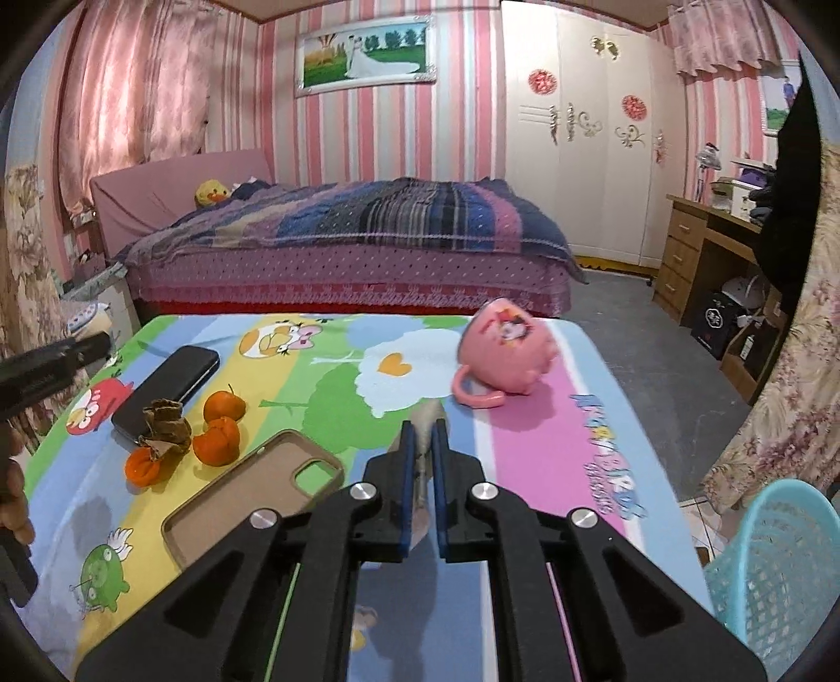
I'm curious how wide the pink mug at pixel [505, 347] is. 7.6 centimetres
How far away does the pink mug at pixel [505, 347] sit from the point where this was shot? 26.6 centimetres
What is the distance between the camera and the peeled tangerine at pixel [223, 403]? 25.5 centimetres
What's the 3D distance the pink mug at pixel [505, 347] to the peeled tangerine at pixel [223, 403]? 25.9 centimetres
